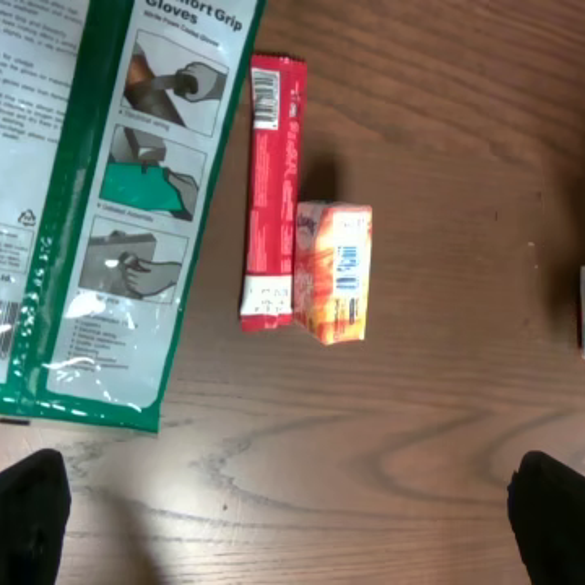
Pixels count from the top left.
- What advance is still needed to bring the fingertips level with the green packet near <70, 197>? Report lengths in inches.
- around 7.4in
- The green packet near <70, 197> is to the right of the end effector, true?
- no
